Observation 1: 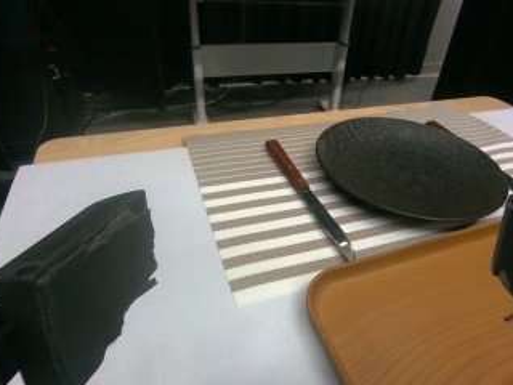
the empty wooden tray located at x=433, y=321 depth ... 23.6 centimeters.
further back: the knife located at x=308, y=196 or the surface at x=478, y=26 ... The surface at x=478, y=26.
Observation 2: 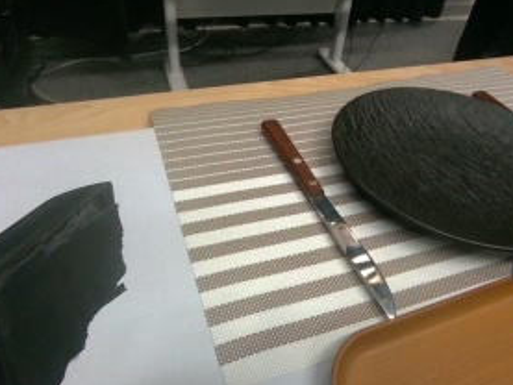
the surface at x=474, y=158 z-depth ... 33.5 centimeters.
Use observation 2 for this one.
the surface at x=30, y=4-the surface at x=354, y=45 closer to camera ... The surface at x=30, y=4.
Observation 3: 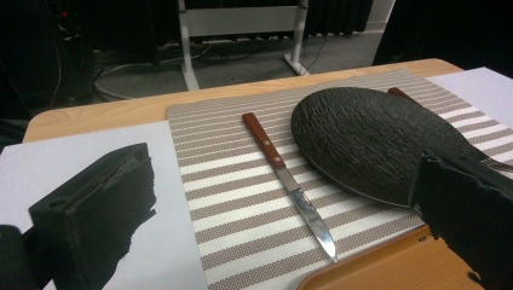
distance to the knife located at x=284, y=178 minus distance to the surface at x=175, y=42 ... -183.9 centimeters.
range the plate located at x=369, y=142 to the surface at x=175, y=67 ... 179.6 centimeters.
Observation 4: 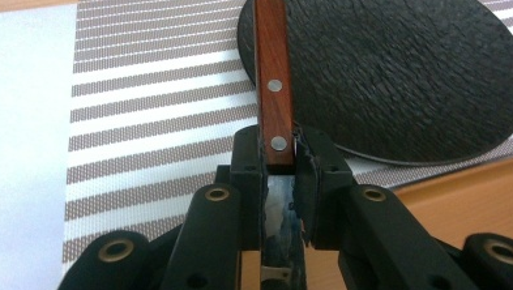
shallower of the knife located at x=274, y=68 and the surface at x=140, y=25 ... The knife located at x=274, y=68.
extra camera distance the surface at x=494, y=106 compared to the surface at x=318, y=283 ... 4.3 centimeters.
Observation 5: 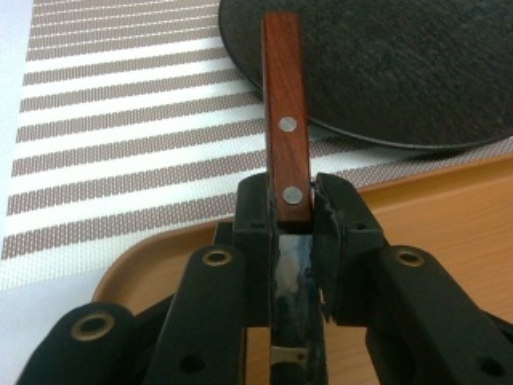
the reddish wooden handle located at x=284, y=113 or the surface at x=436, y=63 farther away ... The surface at x=436, y=63.
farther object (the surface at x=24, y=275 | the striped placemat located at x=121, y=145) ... The striped placemat located at x=121, y=145.
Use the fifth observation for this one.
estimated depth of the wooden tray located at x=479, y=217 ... 16.6 centimeters.
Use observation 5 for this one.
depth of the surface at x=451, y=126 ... 17.8 centimeters.
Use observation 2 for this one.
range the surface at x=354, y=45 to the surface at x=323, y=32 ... 25.1 centimeters.
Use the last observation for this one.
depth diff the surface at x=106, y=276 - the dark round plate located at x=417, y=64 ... -7.8 centimeters.
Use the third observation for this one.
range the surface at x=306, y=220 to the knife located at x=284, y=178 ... 5.1 centimeters.
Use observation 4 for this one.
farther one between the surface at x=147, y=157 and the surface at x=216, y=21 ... The surface at x=216, y=21.
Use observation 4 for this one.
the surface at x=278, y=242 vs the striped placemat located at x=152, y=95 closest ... The surface at x=278, y=242.
